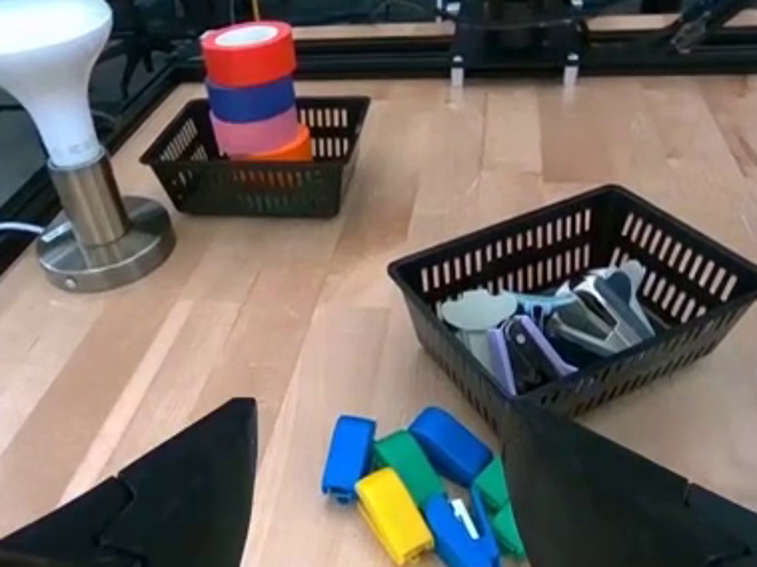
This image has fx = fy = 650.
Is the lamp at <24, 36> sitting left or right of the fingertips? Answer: Left.
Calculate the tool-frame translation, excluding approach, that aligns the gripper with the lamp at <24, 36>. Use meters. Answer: Left: 0.172 m; up: 0.078 m.
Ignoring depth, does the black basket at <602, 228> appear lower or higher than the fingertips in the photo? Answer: Higher.
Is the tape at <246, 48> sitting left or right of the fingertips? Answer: Left.
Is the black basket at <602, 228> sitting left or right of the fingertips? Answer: Right.
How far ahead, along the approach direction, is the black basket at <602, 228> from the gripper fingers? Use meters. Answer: 0.290 m.
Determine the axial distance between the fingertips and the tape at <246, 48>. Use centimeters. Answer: 35.7 cm.
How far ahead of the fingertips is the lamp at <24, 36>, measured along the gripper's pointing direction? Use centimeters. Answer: 28.8 cm.
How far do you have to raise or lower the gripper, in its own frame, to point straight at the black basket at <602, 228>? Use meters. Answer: Down: 0.029 m.
